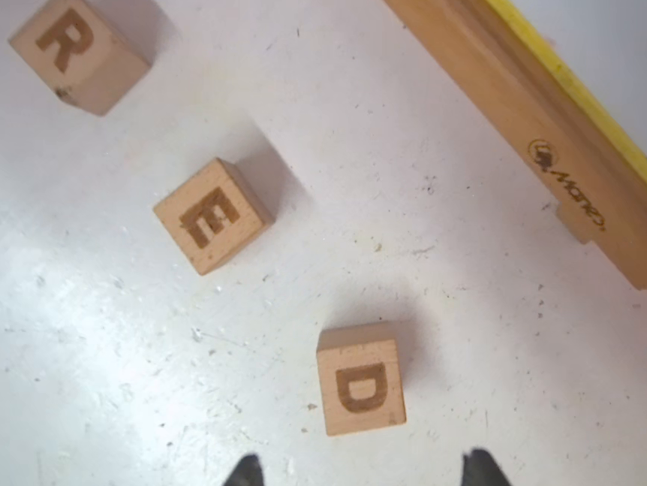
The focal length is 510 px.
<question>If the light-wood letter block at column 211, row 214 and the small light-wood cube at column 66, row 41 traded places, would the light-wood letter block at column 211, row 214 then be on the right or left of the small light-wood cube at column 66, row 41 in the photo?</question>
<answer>left</answer>
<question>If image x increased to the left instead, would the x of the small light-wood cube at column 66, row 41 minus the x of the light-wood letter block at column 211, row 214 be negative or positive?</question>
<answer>positive</answer>
